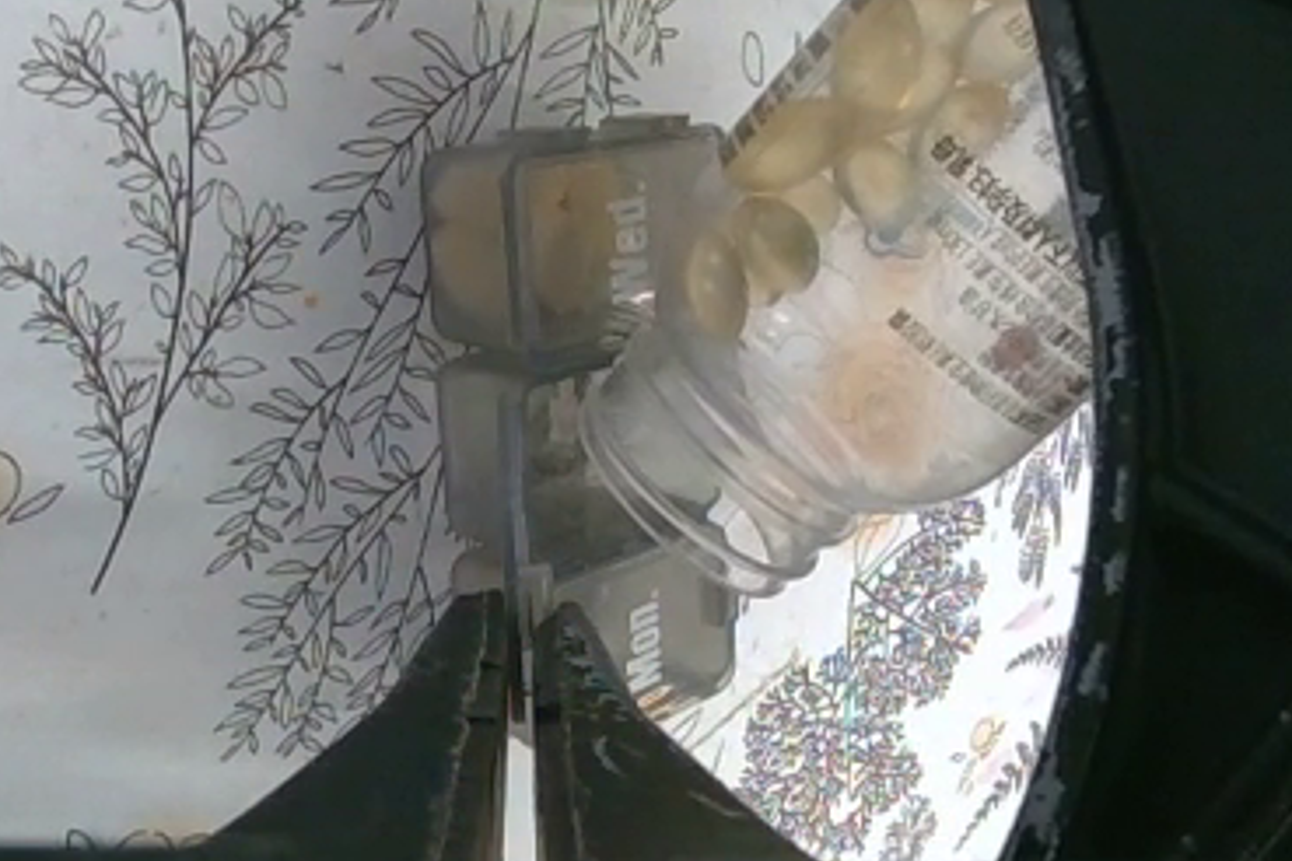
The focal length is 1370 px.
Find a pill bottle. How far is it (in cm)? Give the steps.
Position in the image: (859, 341)
Edge pixels: (736, 129), (1065, 414)
Size in the image = √((1065 − 736)² + (414 − 129)²) = 435 px
Physical size ≈ 4.9 cm
Distance = focal length × physical size ÷ size in the image = 1370 × 4.9 ÷ 435 = 15.4 cm
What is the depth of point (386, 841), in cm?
8.3
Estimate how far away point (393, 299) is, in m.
0.187
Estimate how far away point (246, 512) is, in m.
0.181
